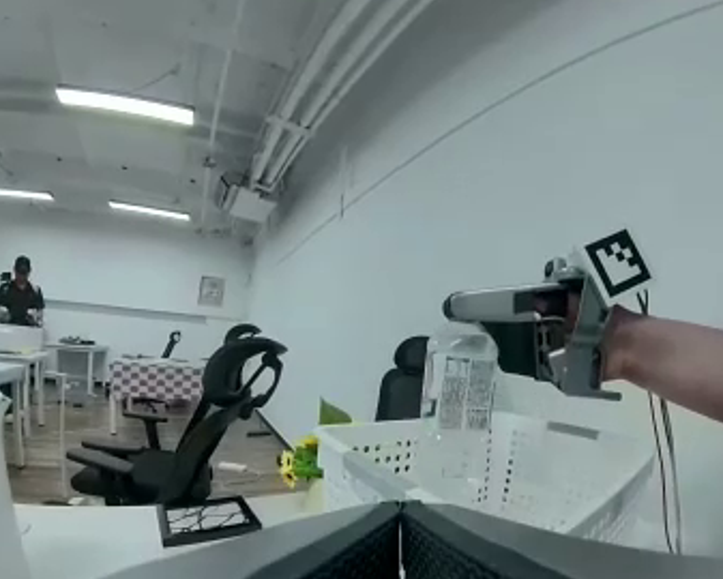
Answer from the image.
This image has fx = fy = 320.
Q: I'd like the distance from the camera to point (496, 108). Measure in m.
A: I'd estimate 1.293 metres.
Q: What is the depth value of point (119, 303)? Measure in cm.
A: Looks like 499.4 centimetres.
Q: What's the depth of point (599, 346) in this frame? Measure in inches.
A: Around 9.8 inches.
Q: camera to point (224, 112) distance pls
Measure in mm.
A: Point (224, 112) sits about 3582 millimetres away.
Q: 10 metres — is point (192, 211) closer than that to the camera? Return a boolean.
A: true
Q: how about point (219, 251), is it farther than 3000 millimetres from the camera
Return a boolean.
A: true
